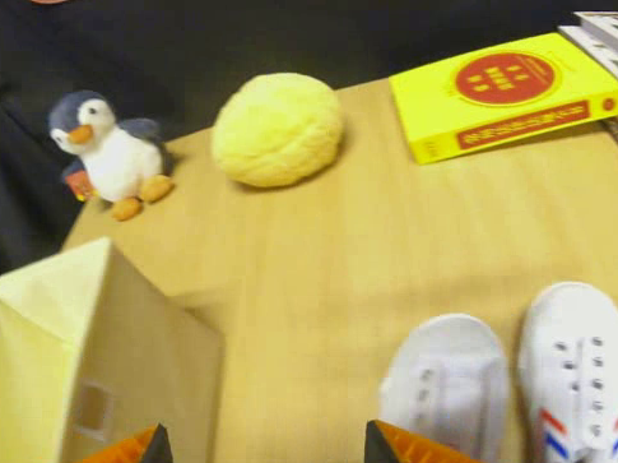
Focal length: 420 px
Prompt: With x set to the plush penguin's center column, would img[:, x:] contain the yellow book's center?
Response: yes

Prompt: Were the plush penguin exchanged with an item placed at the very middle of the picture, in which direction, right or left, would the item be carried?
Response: left

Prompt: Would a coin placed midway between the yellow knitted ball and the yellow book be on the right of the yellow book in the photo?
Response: no

